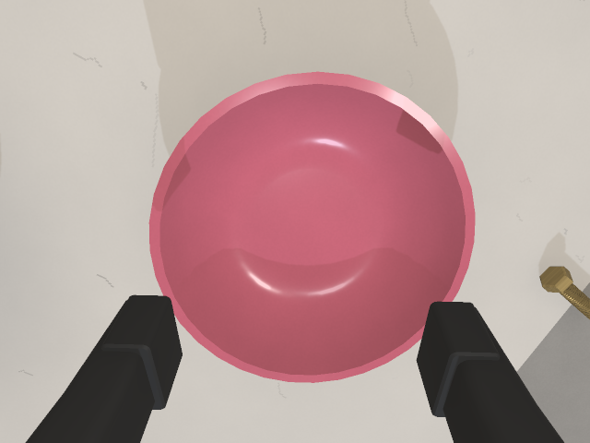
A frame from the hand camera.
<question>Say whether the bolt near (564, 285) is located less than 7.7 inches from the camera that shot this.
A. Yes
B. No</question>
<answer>A</answer>
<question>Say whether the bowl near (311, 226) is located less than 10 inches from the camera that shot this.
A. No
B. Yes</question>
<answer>B</answer>
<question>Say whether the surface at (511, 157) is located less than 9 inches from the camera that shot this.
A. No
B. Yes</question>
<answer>B</answer>
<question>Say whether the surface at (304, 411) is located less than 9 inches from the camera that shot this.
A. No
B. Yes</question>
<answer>B</answer>
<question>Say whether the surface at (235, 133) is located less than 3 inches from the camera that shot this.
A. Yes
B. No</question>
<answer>B</answer>
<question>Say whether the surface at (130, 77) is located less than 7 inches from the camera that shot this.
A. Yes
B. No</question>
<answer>A</answer>
